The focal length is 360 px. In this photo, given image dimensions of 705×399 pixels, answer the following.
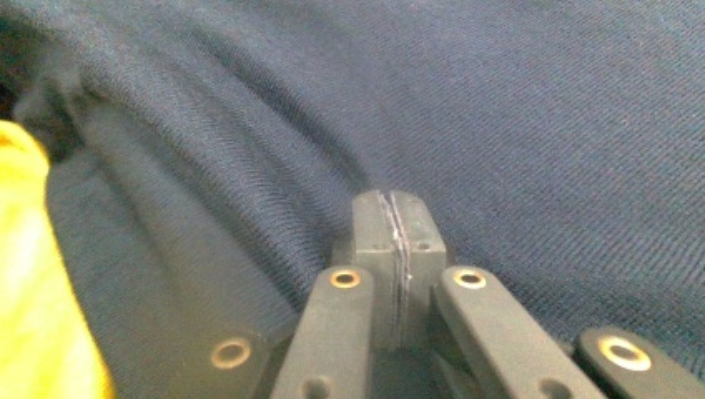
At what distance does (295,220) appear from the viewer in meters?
0.121

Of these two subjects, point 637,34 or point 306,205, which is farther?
point 637,34

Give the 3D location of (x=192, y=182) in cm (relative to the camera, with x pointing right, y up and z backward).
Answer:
(-6.3, 0.7, -14.3)

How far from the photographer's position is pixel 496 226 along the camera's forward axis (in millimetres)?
115

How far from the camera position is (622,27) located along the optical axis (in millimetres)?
156

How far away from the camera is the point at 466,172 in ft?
0.431

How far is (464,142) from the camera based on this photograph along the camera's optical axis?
13.8 centimetres

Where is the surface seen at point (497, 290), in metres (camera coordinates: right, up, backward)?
(0.027, -0.017, -0.067)

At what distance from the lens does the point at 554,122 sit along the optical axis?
5.22 inches

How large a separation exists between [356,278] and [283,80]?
127mm

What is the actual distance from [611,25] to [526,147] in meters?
0.083

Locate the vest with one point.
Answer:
(539, 107)

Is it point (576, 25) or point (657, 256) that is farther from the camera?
point (576, 25)

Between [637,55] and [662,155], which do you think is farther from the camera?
[637,55]

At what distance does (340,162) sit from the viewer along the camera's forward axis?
14.6 cm

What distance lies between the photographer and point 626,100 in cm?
14.3

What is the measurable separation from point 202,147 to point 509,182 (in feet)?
0.371

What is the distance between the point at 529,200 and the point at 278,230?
0.081 m
